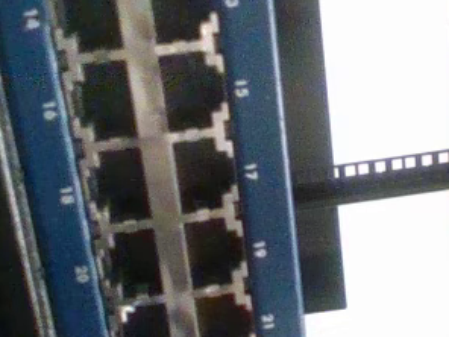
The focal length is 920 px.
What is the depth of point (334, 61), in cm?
303.8
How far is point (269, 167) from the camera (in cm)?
15.9
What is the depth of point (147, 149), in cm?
15.4
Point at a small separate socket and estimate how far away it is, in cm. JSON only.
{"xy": [217, 252], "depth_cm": 16.4}
